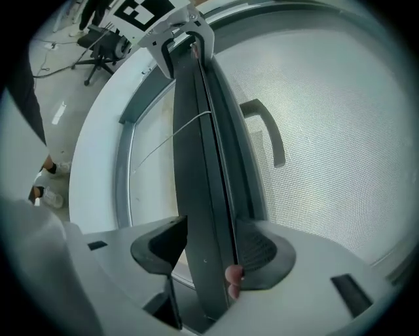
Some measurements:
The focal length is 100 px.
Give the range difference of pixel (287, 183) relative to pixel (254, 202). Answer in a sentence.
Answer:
Seen from the camera, pixel (287, 183) lies further off than pixel (254, 202) by about 0.03 m.
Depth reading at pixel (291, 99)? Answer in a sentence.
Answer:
Pixel (291, 99) is at a depth of 0.14 m.
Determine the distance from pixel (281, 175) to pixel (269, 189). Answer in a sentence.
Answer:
distance from pixel (281, 175) to pixel (269, 189) is roughly 0.03 m
